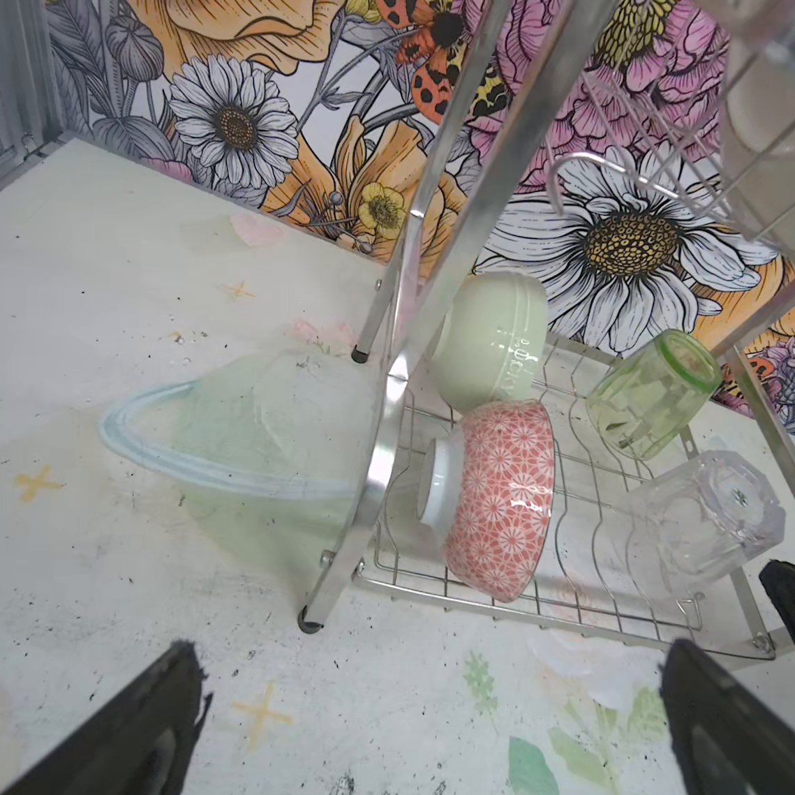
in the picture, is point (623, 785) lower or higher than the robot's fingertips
Lower
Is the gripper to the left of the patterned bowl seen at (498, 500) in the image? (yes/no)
Yes
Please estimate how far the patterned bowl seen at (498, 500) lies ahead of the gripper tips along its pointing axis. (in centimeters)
13
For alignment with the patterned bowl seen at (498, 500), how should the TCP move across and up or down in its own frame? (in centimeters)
right: 4, down: 6
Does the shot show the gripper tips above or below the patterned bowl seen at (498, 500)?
Below
